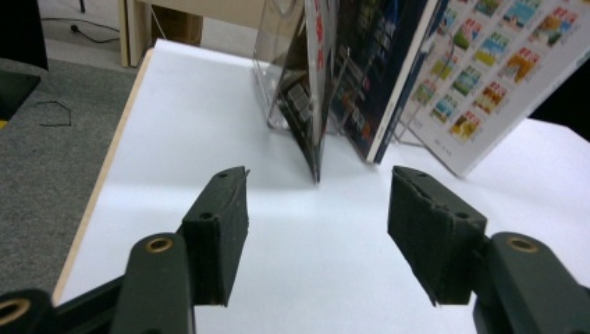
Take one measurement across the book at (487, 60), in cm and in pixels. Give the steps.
Actual size ≈ 12.4 cm
Edges: (453, 25), (533, 109)
Size in the image = √((533 - 453)² + (109 - 25)²) = 116 px
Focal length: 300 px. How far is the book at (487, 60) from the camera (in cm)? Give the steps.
Depth = focal length × actual size / size in the image = 300 × 12.4 / 116 = 32.1 cm
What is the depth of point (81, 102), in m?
1.203
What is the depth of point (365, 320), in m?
0.188
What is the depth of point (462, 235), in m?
0.071
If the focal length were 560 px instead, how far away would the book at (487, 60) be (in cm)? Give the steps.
Depth = focal length × actual size / size in the image = 560 × 12.4 / 116 = 59.9 cm
